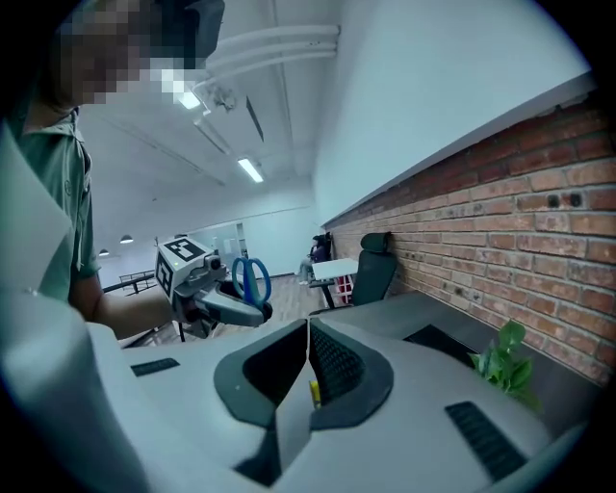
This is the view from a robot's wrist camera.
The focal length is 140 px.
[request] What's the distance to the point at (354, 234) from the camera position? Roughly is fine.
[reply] About 1.79 m
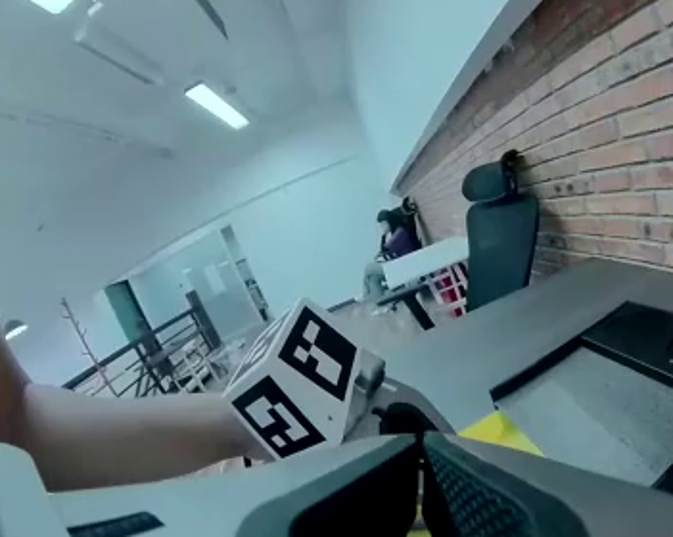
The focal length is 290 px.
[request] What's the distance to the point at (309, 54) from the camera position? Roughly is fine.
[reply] About 2.87 m
